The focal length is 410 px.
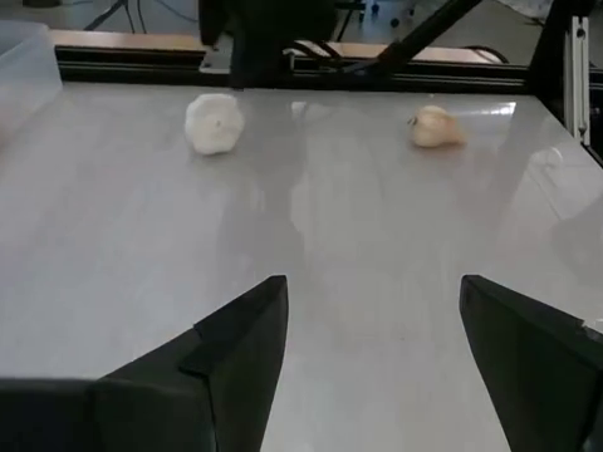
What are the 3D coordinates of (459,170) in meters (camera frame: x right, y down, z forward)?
(0.156, -0.055, 0.391)

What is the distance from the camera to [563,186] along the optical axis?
372 mm

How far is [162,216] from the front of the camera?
0.34 m

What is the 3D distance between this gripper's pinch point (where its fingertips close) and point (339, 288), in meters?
0.18

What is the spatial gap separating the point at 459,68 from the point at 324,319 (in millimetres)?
430

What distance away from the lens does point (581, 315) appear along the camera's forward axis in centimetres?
26.5

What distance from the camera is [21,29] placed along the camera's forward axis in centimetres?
46.8

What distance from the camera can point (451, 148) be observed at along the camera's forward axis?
0.42m

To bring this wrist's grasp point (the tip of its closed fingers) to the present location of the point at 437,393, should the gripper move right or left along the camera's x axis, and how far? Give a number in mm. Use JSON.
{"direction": "right", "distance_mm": 60}

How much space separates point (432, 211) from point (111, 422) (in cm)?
33.5

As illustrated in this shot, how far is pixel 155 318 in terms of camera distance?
0.27 metres

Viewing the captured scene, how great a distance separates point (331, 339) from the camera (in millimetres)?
257

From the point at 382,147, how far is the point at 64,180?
299mm

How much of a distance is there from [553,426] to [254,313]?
57mm

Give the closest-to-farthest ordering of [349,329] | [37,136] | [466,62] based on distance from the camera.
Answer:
[349,329] → [37,136] → [466,62]

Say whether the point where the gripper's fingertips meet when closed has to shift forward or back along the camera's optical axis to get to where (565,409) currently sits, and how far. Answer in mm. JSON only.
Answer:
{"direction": "back", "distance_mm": 47}

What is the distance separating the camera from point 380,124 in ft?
1.48

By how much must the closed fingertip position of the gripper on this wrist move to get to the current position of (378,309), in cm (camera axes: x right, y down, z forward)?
(3.3, 3.7, 16.6)

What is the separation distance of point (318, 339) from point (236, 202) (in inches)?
5.88

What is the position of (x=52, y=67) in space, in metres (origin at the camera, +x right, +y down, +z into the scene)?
(-0.280, -0.179, 0.484)

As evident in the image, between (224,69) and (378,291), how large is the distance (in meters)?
0.36

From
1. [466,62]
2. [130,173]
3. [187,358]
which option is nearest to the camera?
[187,358]

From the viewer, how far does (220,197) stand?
0.36 metres

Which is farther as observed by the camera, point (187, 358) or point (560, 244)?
point (560, 244)

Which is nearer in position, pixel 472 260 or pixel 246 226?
pixel 472 260

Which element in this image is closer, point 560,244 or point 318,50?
point 560,244

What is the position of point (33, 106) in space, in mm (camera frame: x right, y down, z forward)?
(-285, -128, 459)
